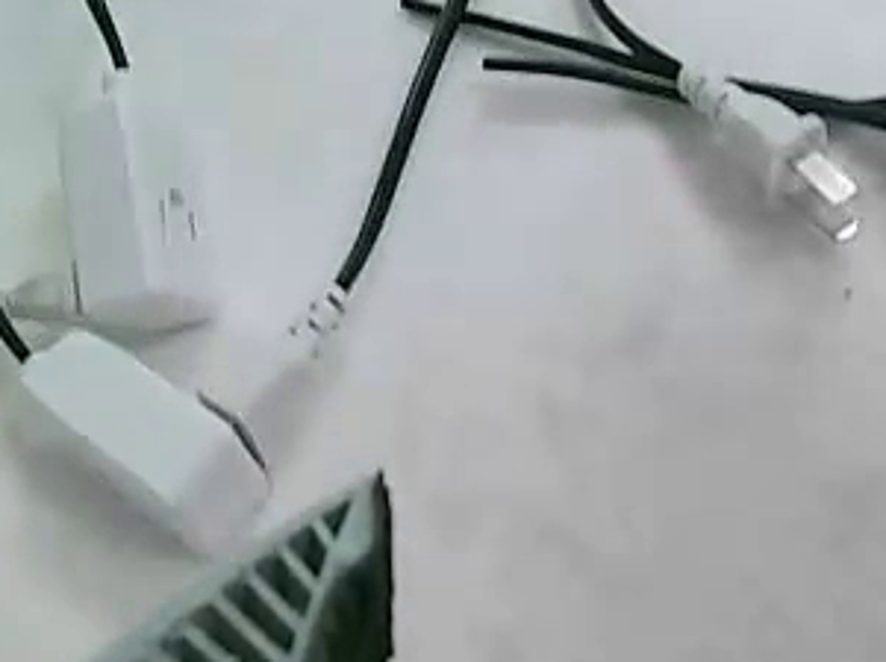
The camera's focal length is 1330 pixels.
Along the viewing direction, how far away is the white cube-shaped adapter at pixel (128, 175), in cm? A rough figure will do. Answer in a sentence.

Relative to the camera, the white cube-shaped adapter at pixel (128, 175) sits at a depth of 29 centimeters.

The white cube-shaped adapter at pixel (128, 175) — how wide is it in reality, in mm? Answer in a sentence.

The white cube-shaped adapter at pixel (128, 175) is roughly 30 millimeters across.

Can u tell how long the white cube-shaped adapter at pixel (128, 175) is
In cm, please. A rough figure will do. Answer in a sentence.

The longest measurement of the white cube-shaped adapter at pixel (128, 175) is around 6 centimeters.

